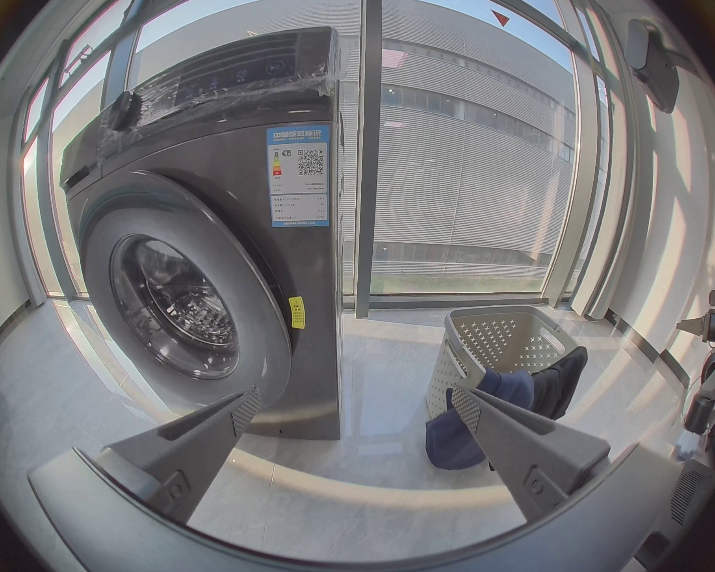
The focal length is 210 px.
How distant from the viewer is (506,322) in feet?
1.888

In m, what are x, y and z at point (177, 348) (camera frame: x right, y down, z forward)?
(-0.408, 0.143, 0.359)

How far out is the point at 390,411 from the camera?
0.610 metres

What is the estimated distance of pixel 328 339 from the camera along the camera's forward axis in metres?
0.308

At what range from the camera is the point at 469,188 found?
37.54 inches

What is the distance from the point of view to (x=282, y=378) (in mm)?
282

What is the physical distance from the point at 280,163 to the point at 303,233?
82 mm

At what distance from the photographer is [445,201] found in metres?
0.982

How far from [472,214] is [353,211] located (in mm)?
660

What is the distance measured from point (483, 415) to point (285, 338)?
0.225m

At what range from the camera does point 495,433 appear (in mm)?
59

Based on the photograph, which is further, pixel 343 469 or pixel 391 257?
pixel 391 257

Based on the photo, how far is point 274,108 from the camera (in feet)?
0.519

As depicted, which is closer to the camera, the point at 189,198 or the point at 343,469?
the point at 189,198

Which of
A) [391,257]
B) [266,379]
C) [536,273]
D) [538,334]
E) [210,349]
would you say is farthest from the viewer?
[536,273]

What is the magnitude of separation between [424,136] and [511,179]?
57.9 cm

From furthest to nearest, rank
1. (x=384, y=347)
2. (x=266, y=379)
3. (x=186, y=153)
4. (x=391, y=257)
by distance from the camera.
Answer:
(x=391, y=257) → (x=384, y=347) → (x=266, y=379) → (x=186, y=153)

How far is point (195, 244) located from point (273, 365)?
196 mm

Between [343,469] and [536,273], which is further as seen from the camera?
[536,273]

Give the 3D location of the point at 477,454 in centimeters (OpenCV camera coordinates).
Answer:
(29.6, 40.8, 36.6)

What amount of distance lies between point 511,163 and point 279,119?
129.6 cm

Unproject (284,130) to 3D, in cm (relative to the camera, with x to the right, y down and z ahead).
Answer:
(-7.4, -16.0, 17.3)

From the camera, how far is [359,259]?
0.923m
